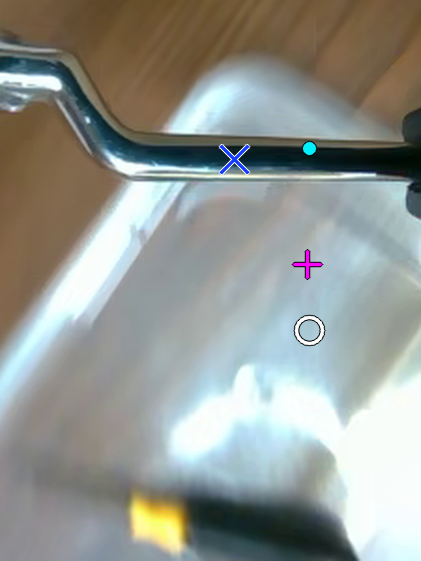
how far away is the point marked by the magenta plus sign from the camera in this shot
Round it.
about 27 centimeters
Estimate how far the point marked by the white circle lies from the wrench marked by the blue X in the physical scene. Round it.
about 20 centimeters
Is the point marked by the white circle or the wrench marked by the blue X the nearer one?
the wrench marked by the blue X
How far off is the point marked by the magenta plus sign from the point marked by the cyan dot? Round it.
about 18 centimeters
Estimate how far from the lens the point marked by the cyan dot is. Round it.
about 9 centimeters
